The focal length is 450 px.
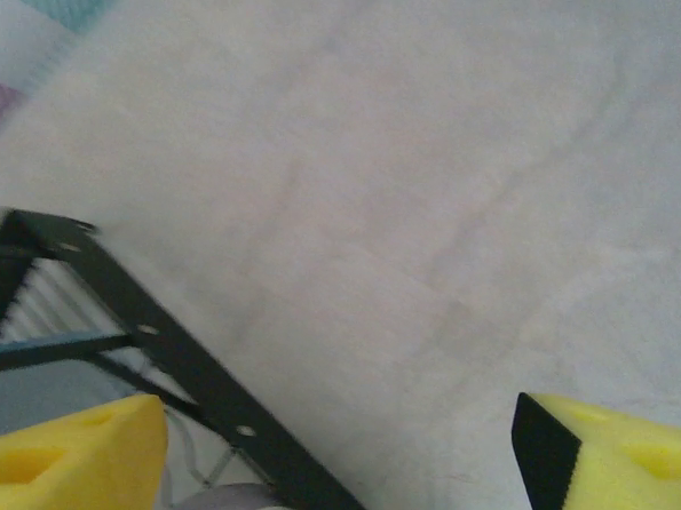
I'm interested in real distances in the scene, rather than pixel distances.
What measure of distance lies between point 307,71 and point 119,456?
303 mm

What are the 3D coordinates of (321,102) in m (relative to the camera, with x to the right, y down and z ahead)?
(-0.014, -0.110, 0.321)

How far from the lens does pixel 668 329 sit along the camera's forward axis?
9.57 inches

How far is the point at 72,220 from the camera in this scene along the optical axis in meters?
0.380

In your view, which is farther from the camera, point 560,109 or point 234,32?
point 234,32

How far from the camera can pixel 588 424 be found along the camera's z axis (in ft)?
0.247

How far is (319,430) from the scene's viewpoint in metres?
0.309

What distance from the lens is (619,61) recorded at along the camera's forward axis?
257mm

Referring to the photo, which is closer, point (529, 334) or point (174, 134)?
point (529, 334)

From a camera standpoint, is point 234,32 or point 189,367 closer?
point 189,367

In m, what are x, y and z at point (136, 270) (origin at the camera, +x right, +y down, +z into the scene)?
(-0.170, 0.013, 0.372)

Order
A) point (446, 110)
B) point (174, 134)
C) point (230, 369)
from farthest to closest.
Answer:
1. point (174, 134)
2. point (230, 369)
3. point (446, 110)

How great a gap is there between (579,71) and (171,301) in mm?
327

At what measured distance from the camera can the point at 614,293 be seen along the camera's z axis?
25.3 cm

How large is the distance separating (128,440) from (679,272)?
0.275 meters

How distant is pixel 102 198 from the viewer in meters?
0.390

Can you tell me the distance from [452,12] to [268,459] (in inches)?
11.91

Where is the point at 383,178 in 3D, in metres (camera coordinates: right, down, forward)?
(0.029, -0.051, 0.302)

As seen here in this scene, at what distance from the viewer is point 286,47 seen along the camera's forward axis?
334 mm

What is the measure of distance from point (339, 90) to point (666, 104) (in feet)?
0.645

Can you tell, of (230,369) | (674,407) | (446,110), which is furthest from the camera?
(230,369)

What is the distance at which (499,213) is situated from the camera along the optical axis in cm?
27.6

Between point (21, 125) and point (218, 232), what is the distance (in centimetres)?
26.4
